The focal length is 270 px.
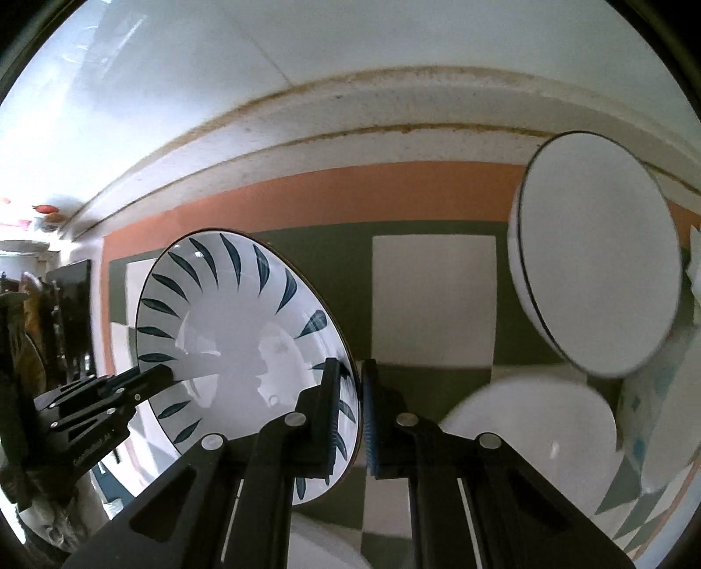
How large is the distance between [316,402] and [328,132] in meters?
0.18

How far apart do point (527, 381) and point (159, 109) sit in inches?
12.23

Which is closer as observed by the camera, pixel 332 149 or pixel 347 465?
pixel 347 465

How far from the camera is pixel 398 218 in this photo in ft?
0.56

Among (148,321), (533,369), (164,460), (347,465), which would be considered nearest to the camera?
(347,465)

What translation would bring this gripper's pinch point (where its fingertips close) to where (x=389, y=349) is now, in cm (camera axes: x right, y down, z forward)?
(2.6, -0.2, 4.4)

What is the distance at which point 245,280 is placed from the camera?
0.524 feet

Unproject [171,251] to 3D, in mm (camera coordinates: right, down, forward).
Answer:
(-119, -30, 155)

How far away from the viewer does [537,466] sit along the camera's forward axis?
13.9 cm

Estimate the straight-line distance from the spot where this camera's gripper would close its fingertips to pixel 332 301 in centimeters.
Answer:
6.5

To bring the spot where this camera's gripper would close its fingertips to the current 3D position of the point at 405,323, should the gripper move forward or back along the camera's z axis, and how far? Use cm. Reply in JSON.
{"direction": "forward", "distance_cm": 4.1}

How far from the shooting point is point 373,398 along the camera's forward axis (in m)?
0.09

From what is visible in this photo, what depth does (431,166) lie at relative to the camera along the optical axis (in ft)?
0.53

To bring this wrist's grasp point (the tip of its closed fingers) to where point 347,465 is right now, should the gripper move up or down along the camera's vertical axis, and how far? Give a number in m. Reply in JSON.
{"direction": "down", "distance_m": 0.047}

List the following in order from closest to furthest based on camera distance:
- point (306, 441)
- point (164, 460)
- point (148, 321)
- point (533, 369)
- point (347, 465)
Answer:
point (306, 441), point (347, 465), point (533, 369), point (148, 321), point (164, 460)

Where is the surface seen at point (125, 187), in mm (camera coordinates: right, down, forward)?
(-263, -128, 222)

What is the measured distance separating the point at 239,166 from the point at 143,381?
19.7 centimetres

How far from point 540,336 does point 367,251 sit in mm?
129

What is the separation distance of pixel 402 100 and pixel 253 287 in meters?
0.15

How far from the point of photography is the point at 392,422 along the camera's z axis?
7.6cm

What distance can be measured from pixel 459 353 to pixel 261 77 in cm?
20.6

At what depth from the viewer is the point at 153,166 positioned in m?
0.19

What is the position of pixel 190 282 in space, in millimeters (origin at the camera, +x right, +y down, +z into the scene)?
(-113, -10, 171)

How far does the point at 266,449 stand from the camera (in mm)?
60

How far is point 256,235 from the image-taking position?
0.664 ft

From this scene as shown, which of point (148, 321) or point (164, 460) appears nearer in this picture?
point (148, 321)
